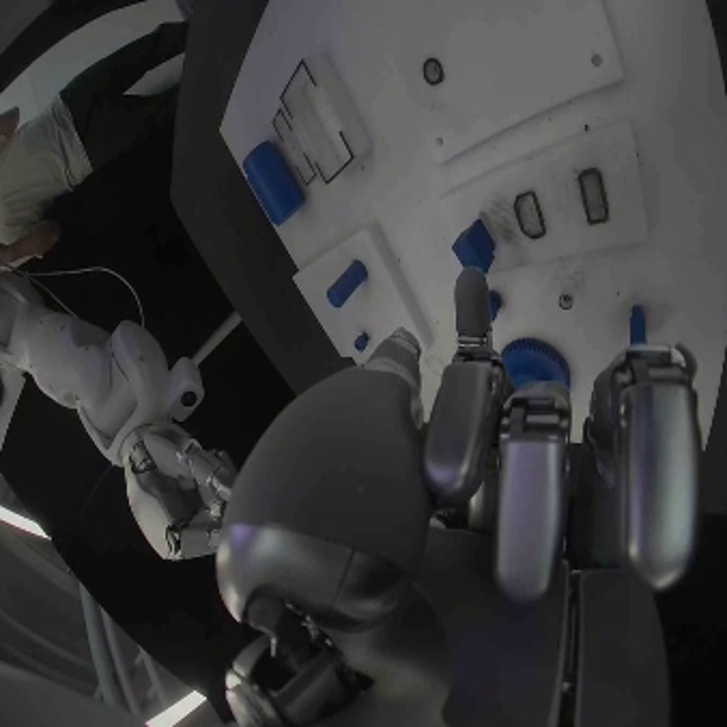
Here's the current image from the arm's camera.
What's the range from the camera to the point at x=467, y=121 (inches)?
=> That's 5 in.
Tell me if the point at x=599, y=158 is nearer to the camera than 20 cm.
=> yep
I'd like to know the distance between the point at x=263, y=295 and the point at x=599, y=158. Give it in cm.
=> 48 cm
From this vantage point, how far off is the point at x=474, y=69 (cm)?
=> About 11 cm.
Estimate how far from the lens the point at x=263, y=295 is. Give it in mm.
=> The point at x=263, y=295 sits about 488 mm away.
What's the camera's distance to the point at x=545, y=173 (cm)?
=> Approximately 12 cm.
